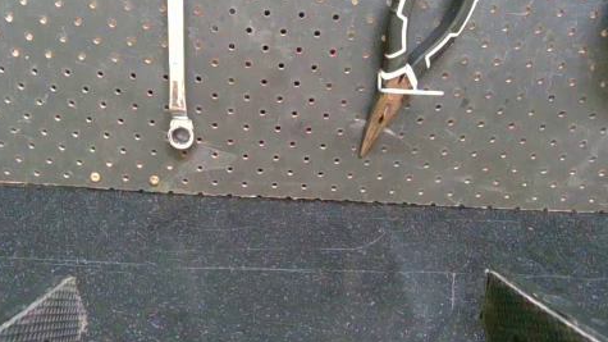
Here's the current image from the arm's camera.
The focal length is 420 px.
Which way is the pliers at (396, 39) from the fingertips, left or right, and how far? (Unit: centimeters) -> right 7.6 cm
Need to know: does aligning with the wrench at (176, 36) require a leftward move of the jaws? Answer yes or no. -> yes
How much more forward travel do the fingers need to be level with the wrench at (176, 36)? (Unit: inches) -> 9.5 in
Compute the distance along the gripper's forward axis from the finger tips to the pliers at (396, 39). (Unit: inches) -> 9.5 in
